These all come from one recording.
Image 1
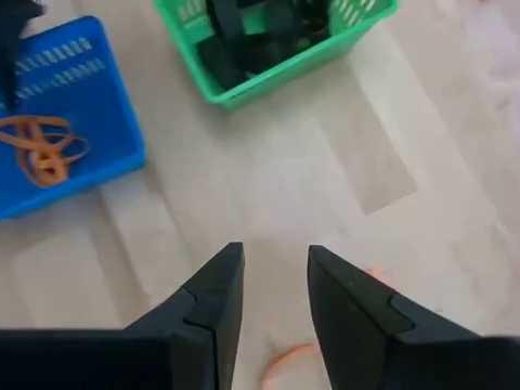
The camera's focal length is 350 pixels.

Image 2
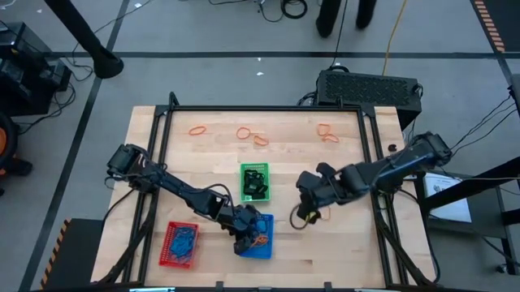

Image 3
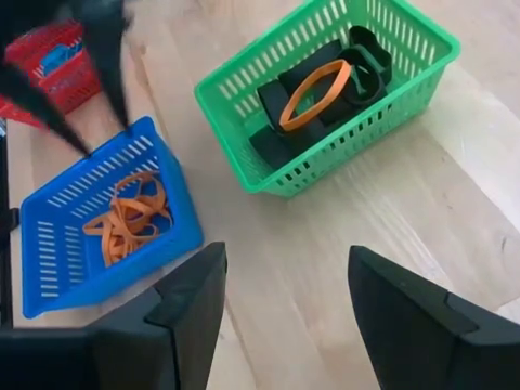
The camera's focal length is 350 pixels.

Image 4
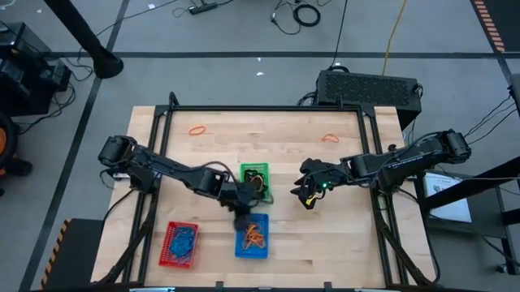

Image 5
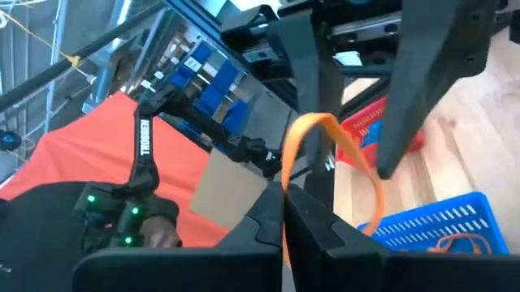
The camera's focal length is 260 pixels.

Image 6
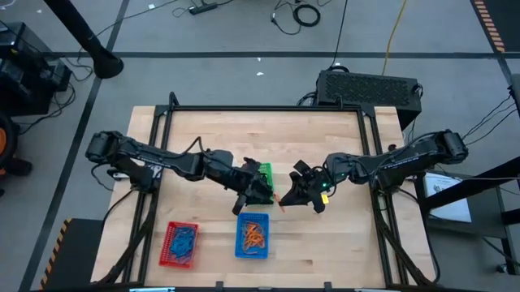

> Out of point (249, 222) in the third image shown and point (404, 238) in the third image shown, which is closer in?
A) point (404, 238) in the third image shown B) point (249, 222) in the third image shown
A
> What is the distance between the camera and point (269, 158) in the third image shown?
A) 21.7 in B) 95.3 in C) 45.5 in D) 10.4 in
D
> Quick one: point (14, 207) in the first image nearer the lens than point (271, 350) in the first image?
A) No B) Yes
B
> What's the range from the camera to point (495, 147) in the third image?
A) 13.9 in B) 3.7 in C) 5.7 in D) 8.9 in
D
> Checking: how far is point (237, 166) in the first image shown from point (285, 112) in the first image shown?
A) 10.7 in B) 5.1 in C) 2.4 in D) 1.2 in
C
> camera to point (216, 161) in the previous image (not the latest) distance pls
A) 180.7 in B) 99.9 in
B
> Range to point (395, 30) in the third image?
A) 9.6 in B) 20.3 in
A
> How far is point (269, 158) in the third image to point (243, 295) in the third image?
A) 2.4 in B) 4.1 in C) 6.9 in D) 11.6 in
B
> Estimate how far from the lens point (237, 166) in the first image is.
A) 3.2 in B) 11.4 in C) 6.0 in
B
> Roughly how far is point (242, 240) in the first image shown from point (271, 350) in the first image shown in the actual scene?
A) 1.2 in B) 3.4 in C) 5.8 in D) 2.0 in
B
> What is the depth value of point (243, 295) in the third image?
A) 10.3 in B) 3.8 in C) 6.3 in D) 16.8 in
A
